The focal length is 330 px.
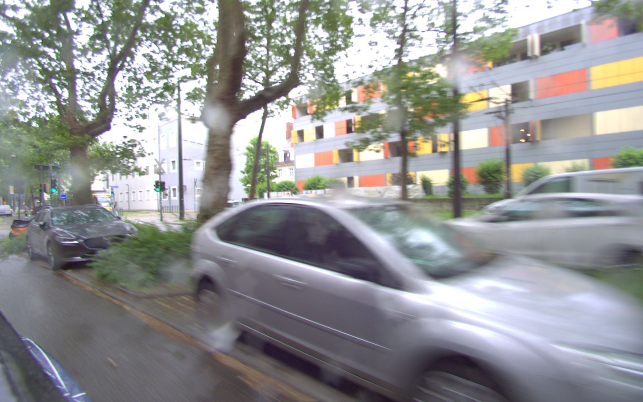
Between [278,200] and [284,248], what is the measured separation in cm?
2995

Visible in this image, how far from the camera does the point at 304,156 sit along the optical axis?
36.9 m

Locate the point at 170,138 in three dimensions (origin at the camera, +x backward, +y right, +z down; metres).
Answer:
(-48.65, -21.31, -8.67)

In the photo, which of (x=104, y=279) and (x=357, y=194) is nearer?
(x=104, y=279)

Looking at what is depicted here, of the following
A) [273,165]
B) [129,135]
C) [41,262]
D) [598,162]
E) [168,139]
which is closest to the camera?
[41,262]

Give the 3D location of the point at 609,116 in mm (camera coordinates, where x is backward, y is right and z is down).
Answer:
(-20159, 17641, -4916)

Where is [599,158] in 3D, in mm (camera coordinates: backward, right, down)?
(-20427, 17281, -2455)

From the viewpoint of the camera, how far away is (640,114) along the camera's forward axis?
19.2m

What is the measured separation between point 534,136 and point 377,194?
41.8 feet

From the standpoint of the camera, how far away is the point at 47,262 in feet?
24.9

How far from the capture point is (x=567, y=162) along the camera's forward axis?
21.4 metres

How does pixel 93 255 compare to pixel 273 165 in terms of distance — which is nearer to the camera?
pixel 93 255

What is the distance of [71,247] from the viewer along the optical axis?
7583mm

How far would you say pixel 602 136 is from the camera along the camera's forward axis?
20.3m

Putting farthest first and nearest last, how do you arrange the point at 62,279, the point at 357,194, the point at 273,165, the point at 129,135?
the point at 273,165 → the point at 357,194 → the point at 129,135 → the point at 62,279

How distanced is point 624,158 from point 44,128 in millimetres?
31901

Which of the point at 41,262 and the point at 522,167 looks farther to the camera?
the point at 522,167

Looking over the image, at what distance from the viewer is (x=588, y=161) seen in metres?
20.8

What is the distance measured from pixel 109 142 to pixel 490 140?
24.0 m

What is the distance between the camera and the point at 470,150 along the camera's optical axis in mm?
25348

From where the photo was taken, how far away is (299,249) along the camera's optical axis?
9.42 feet

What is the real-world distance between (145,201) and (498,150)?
51.0 m

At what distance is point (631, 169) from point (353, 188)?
2141 centimetres
